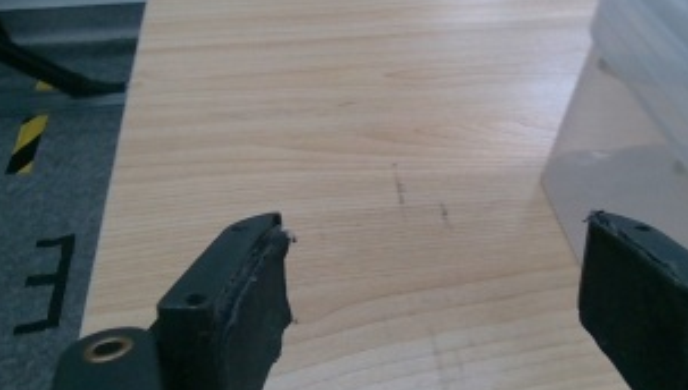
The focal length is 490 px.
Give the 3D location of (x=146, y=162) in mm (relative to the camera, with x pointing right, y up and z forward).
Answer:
(-107, 18, 278)

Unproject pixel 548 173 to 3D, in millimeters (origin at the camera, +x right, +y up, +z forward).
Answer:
(110, 12, 259)

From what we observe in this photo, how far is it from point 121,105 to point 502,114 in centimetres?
113.6

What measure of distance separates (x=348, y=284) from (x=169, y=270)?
3.27 inches

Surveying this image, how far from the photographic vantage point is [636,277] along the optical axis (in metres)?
0.080

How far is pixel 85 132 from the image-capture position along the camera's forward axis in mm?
1176

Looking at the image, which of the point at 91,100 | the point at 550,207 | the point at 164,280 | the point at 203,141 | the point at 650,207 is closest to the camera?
the point at 650,207

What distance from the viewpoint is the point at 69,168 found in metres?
1.101

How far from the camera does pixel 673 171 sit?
17.0cm

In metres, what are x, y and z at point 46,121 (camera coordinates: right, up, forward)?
(-0.683, 0.169, 1.200)

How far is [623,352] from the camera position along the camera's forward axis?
84mm

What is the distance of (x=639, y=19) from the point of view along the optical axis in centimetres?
17.2

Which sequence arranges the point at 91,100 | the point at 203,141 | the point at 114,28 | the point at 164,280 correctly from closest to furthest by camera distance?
the point at 164,280 < the point at 203,141 < the point at 91,100 < the point at 114,28

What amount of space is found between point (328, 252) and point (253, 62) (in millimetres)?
160

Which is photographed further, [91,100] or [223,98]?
[91,100]

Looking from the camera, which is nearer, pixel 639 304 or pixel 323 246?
pixel 639 304

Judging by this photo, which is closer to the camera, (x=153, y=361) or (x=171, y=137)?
(x=153, y=361)

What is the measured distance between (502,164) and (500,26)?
145 millimetres

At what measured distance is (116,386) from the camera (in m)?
0.060

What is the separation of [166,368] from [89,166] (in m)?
1.162

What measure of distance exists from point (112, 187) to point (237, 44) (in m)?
0.137

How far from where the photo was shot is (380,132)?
29.2 cm

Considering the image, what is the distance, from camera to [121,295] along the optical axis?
225 millimetres
